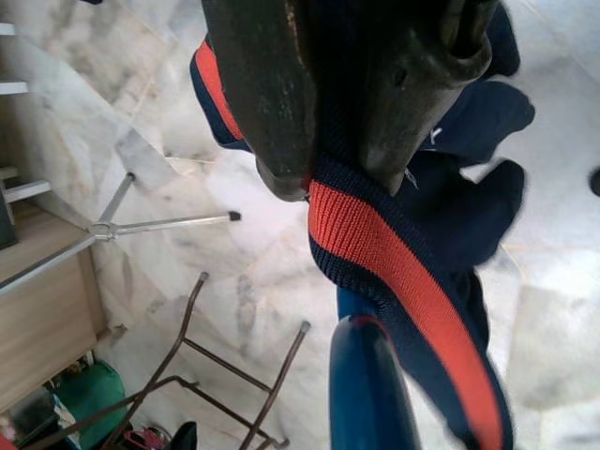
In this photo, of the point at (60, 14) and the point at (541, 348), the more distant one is the point at (60, 14).
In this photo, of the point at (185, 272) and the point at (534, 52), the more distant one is the point at (185, 272).
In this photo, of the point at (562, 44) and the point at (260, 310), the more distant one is the point at (260, 310).
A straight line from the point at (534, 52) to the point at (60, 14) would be 130.6 centimetres long.
